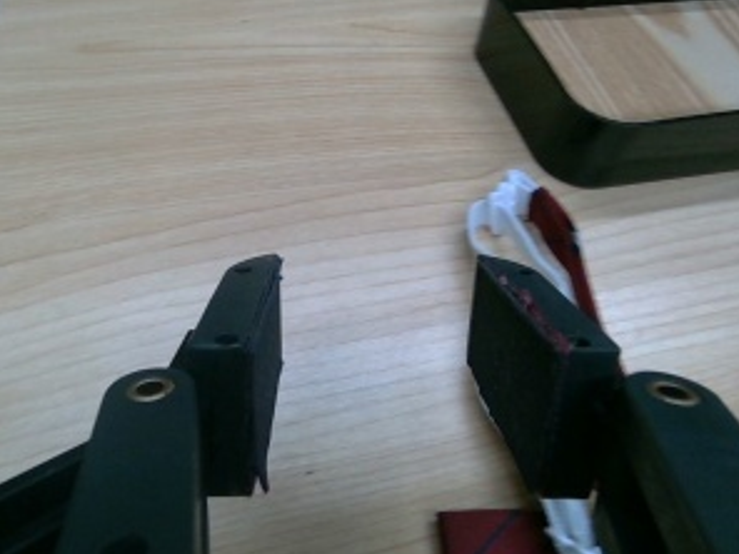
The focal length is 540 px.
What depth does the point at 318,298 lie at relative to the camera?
165mm

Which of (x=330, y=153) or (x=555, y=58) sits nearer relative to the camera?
(x=330, y=153)

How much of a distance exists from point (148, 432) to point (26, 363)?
0.107 m

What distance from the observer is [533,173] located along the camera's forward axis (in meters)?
0.204

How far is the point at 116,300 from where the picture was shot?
0.155m

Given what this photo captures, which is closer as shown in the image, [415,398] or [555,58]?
[415,398]

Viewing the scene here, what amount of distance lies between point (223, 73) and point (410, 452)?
16.2 cm

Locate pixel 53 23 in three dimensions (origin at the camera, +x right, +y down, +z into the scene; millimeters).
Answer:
(-135, -109, 219)

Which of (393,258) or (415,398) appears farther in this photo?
(393,258)

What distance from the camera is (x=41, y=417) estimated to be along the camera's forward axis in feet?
0.442

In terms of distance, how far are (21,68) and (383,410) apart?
193mm

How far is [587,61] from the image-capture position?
0.230m

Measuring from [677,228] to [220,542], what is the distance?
0.178m

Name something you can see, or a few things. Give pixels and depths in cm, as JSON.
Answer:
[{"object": "black-rimmed wooden tray", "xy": [595, 145], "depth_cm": 18.5}]

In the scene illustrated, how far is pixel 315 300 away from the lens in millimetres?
164

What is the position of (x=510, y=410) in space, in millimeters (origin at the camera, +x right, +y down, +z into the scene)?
(23, 22, 90)

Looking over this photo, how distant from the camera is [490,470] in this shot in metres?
0.144

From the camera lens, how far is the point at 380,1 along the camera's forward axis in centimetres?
25.5
